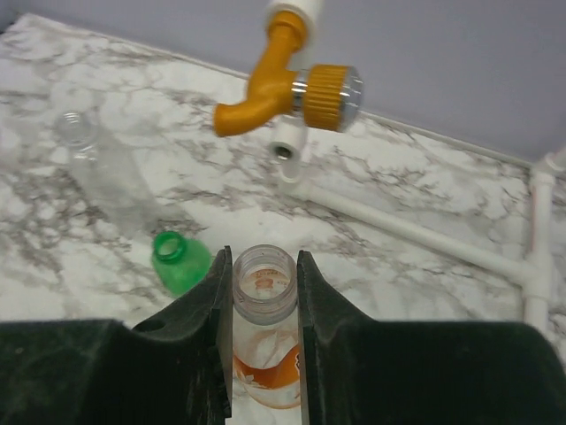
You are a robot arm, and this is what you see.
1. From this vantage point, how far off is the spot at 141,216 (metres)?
about 0.490 metres
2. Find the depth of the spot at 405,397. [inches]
about 1.2 inches
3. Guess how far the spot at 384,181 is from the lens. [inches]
about 21.3 inches
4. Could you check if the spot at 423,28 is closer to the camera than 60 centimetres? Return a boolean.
true
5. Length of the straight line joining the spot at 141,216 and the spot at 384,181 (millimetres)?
about 367 millimetres
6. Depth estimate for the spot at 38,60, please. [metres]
about 0.606 metres
